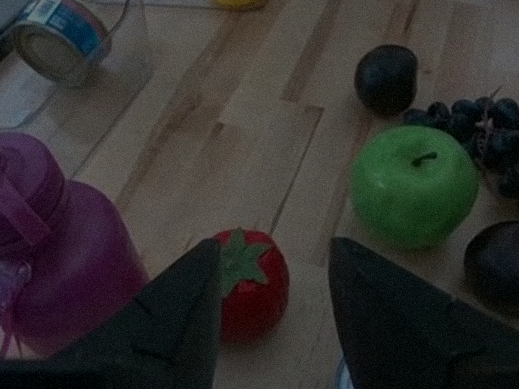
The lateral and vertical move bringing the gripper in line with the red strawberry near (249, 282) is 0 cm left and 10 cm down.
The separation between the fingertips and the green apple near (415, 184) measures 21 cm.
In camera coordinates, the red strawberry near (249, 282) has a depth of 27 cm.
